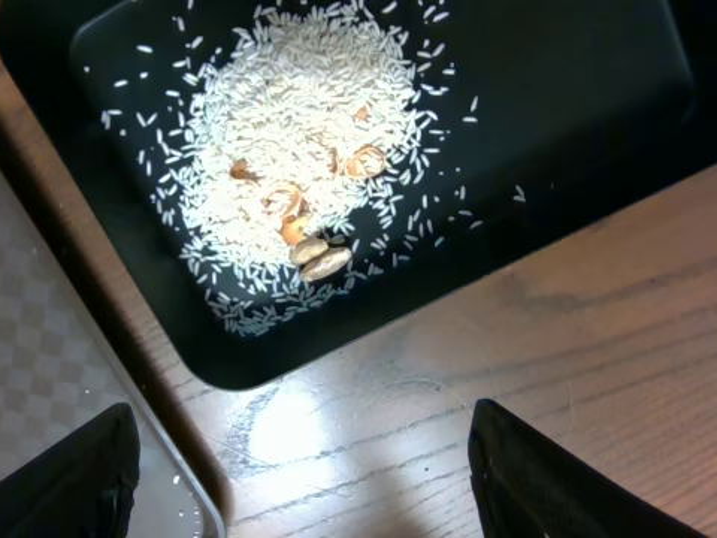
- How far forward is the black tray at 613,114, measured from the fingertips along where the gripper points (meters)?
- Around 0.161 m to go.
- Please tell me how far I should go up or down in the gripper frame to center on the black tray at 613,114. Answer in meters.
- Go 0.043 m up.
